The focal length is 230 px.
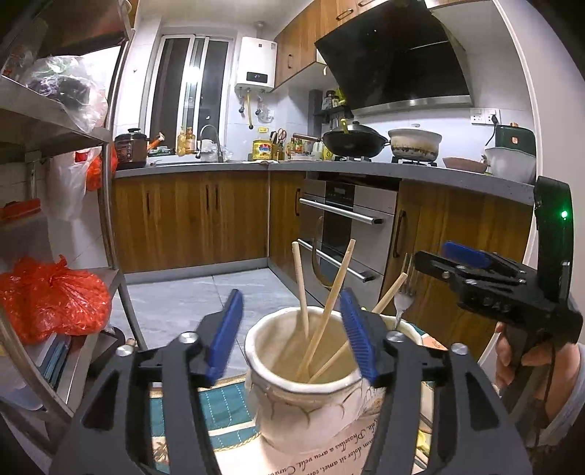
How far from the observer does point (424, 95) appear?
33.58 inches

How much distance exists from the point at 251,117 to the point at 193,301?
5.325 feet

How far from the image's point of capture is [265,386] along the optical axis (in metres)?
0.112

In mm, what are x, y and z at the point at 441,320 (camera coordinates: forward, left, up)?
(509, -434, -234)

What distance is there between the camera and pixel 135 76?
115.3 cm

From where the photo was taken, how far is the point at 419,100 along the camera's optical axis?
0.897 meters

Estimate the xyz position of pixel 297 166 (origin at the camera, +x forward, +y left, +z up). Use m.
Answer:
(1.127, -0.040, 0.381)

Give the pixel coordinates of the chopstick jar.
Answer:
(303,380)

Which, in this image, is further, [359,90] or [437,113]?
[359,90]

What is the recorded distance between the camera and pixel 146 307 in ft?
3.598

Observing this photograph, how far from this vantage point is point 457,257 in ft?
0.658

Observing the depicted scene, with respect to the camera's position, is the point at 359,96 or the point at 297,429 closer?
the point at 297,429

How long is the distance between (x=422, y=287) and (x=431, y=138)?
592 mm

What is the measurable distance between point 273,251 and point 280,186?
47.5 cm

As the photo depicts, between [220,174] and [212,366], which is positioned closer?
[212,366]

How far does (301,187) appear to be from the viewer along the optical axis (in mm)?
1163

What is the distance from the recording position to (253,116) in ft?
6.039

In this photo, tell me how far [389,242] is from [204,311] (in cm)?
101.7
